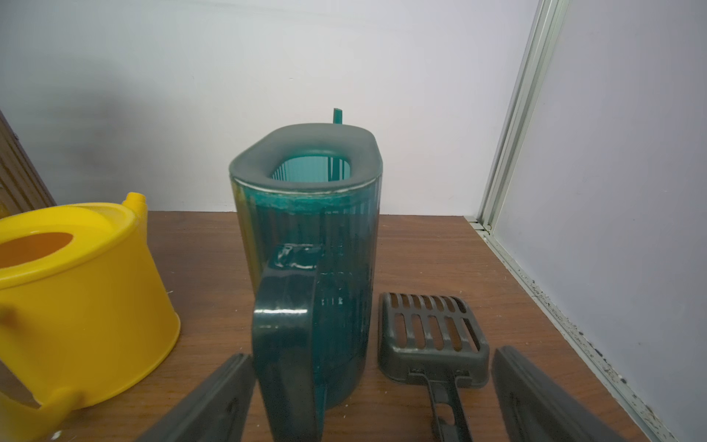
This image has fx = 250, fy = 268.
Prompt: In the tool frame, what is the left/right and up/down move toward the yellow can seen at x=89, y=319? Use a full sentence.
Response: It's 0.190 meters to the left and 0.043 meters down in the gripper's frame.

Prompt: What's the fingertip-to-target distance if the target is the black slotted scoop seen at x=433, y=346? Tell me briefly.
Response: Distance is 0.130 meters.

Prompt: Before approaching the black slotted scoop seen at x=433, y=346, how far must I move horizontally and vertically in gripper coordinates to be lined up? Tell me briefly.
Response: It's 0.054 meters to the right and 0.088 meters down.

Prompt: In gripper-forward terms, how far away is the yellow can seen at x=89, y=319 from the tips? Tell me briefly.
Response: Roughly 0.059 meters.

